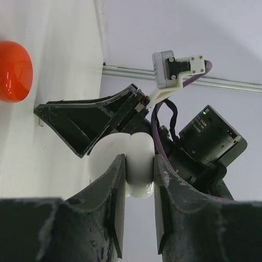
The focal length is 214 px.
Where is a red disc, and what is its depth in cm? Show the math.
Pixel: (8, 71)
Edges: (7, 40), (7, 102)
Span in pixels = 102 - 40 = 62 px
Physical span ≈ 4.8 cm
Depth = focal length × physical span / span in pixels = 214 × 4.8 / 62 = 16.6 cm
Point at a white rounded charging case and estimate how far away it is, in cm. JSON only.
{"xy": [108, 158], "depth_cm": 15.5}
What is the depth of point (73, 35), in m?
0.380
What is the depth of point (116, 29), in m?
0.661
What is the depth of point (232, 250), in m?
0.035
